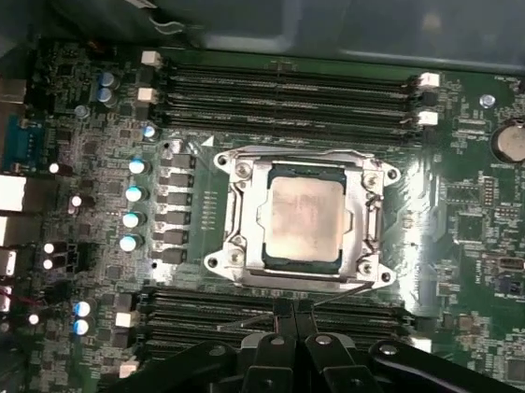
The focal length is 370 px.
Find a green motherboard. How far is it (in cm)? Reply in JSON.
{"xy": [460, 207], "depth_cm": 20.4}
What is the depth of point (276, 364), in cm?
9.7
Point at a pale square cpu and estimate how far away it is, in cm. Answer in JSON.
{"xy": [301, 216], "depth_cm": 19.5}
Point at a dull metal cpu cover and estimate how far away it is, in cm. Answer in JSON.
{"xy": [246, 217], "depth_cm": 19.7}
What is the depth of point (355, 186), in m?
0.199
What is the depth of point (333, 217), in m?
0.195
